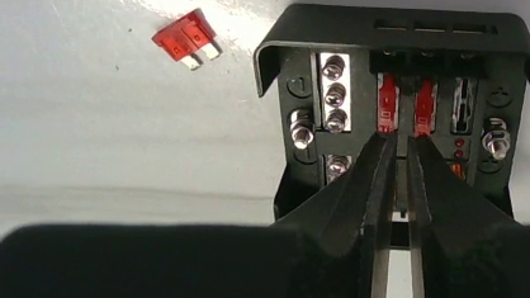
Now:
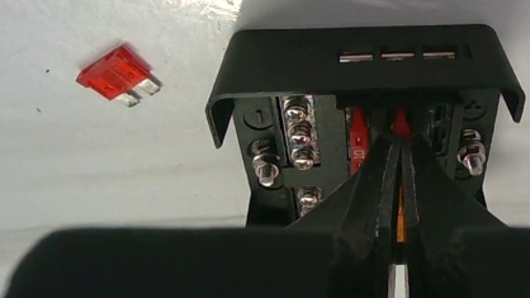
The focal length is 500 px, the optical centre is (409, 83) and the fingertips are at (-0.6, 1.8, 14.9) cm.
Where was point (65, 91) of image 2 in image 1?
[141, 51]
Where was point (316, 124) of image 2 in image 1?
[350, 88]
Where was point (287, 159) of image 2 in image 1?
[321, 123]
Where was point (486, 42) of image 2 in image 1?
[512, 24]
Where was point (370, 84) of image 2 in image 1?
[403, 43]
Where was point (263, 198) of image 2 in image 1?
[295, 172]
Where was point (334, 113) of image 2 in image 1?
[366, 76]
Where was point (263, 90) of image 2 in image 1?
[305, 41]
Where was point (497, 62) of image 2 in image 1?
[521, 37]
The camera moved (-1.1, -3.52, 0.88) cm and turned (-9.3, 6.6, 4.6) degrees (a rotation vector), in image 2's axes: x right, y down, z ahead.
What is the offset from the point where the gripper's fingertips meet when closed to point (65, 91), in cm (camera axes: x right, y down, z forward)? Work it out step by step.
In image 1: (141, 51)
Lens distortion: small
Corrected for the turn = (141, 51) rotated by (9.3, -6.6, -4.6) degrees = (49, -11)
Shift in y = -11 - 91 = -102 px
Pixels from centre = -11 - 83 = -94 px
Depth = (focal length * move down - pixels from centre * move ahead) / shift = (500 * (-3.52) - (-94) * 0.88) / (-102) = (-1760 - (-82.72)) / (-102) = -1677.28 / (-102) = 16.4 cm
Right of the camera ≈ -11.4 cm
Down from the camera ≈ 0.3 cm
From the fingertips = (right, down, depth) - fingertips = (-11.4, 0.3, 16.4) - (-0.6, 1.8, 14.9) = (-10.8, -1.5, 1.5) cm
Between the fingers? no
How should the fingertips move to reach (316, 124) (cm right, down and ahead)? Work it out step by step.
In image 1: (350, 88)
Lens distortion: small
Corrected for the turn = (350, 88) rotated by (9.3, -6.6, -4.6) degrees = (287, 13)
Shift in y = 13 - 124 = -111 px
Pixels from centre = 13 - 83 = -70 px
Depth = (focal length * move down - pixels from centre * move ahead) / shift = (500 * (-3.52) - (-70) * 0.88) / (-111) = (-1760 - (-61.6)) / (-111) = -1698.4 / (-111) = 15.3 cm
Right of the camera = (x - centre x) * depth / focal length = (316 - 409) * 15.3 / 500 = -2.8 cm
Down from the camera = (y - centre y) * depth / focal length = (124 - 83) * 15.3 / 500 = 1.3 cm
From the fingertips = (right, down, depth) - fingertips = (-2.8, 1.3, 15.3) - (-0.6, 1.8, 14.9) = (-2.2, -0.5, 0.4) cm
Between the fingers? maybe
